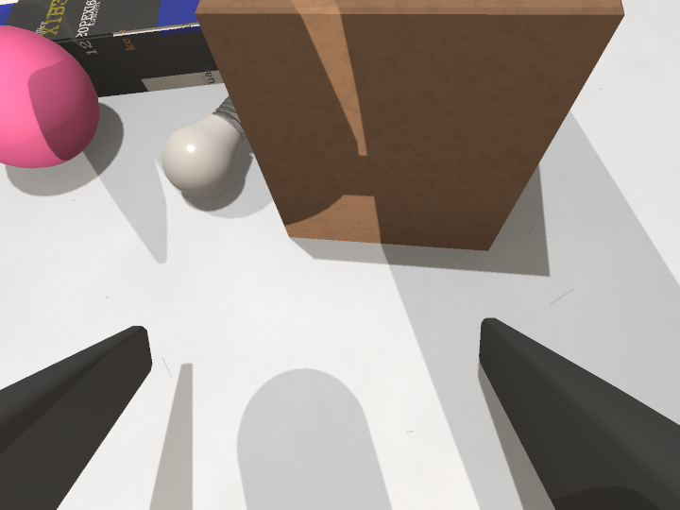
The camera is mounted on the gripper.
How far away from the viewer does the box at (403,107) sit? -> 4in
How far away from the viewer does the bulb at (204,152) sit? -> 6in
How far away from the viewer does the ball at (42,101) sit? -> 6in
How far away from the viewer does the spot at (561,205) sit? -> 7in
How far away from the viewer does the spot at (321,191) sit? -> 5in
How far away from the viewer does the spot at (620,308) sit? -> 6in
